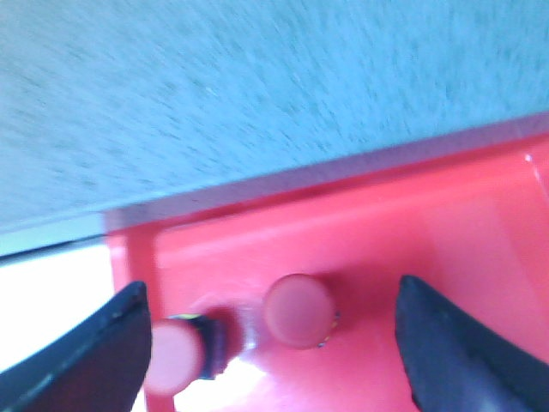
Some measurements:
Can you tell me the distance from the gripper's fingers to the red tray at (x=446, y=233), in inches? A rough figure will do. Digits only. 9
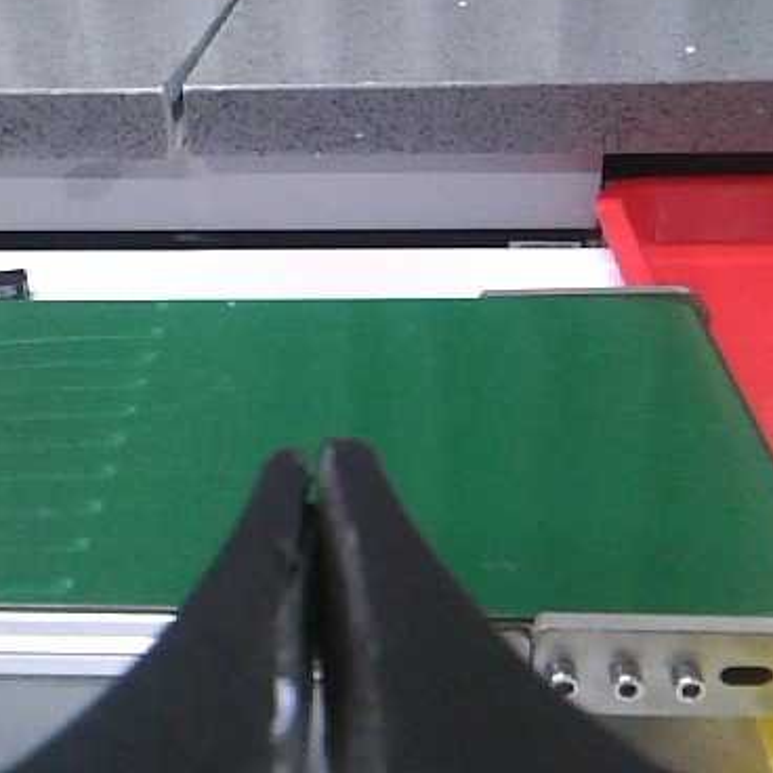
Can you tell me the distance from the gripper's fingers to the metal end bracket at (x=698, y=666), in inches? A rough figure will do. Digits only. 6
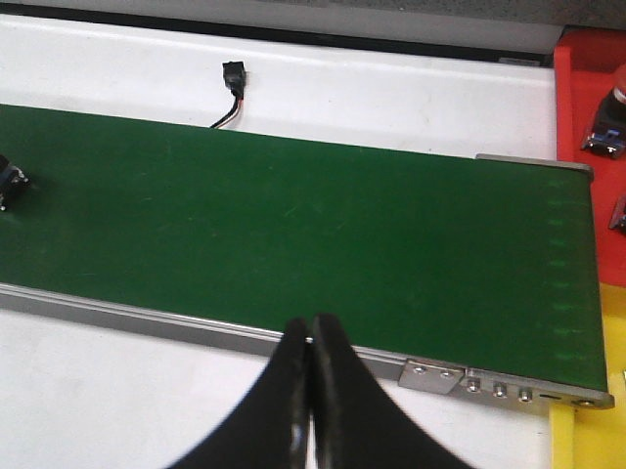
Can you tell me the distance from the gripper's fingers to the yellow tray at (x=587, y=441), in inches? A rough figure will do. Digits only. 11
